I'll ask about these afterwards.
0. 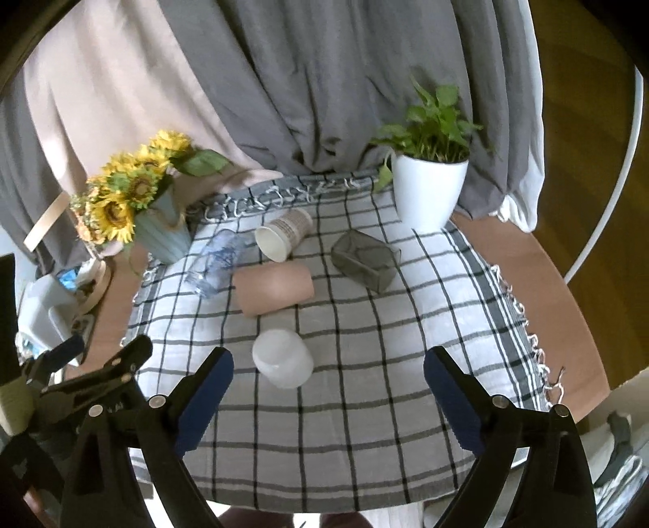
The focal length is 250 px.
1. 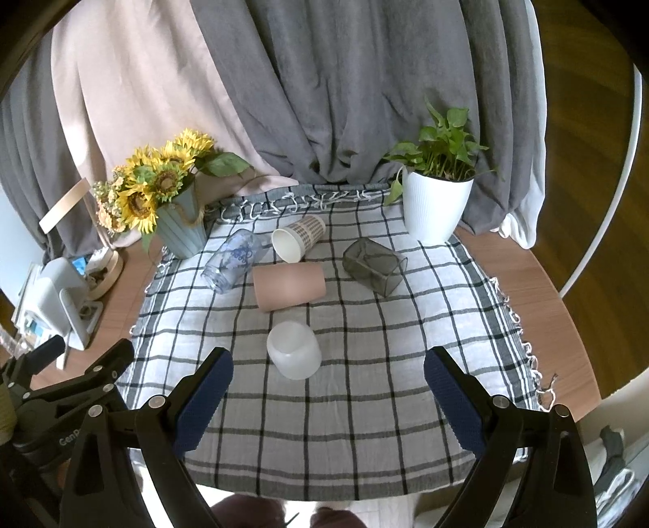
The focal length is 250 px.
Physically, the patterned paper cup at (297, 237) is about 0.110 m in length.
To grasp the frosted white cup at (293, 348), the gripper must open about 0.062 m.
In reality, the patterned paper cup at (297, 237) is 0.062 m wide.
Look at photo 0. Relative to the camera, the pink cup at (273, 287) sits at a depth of 0.341 m.
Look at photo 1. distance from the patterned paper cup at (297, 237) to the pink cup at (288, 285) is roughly 0.108 m
